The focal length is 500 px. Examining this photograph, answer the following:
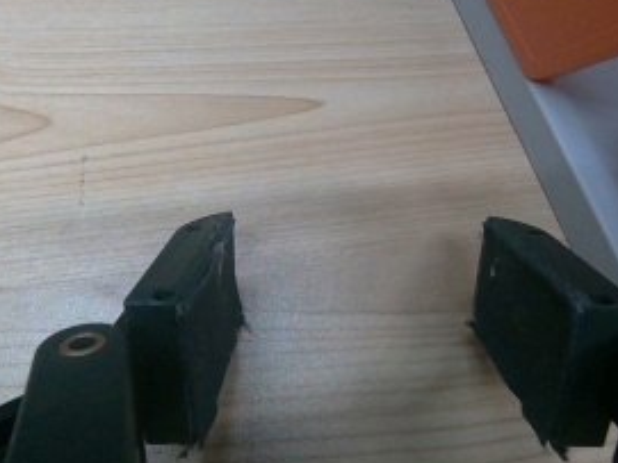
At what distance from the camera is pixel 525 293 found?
7.8cm

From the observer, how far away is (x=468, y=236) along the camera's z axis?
0.12 metres

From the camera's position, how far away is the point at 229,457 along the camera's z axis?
0.306 feet

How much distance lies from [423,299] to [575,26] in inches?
2.88

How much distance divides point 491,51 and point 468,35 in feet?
0.05

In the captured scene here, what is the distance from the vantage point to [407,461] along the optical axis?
0.10m

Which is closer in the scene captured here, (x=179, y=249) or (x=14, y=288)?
(x=179, y=249)

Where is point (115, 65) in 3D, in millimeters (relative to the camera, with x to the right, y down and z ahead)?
(-56, -48, 143)

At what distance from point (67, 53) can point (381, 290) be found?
0.11m

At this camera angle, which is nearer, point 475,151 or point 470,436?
point 470,436

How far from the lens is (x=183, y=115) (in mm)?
135

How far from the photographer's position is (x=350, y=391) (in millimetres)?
101

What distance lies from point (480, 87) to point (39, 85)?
126mm

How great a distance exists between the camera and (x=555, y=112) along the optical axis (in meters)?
0.13

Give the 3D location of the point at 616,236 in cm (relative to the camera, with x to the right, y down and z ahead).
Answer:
(7.0, 0.1, 11.2)

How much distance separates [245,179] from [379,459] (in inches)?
2.83

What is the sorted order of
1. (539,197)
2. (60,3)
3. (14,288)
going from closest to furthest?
1. (14,288)
2. (539,197)
3. (60,3)

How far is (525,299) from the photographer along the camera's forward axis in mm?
78

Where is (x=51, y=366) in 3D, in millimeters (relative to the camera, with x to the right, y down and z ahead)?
(-31, 16, 60)

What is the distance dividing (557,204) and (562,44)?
3.9 centimetres

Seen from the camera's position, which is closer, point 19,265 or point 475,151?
point 19,265

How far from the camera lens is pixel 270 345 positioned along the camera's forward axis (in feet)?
0.34

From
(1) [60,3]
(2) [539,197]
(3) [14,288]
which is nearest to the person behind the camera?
(3) [14,288]
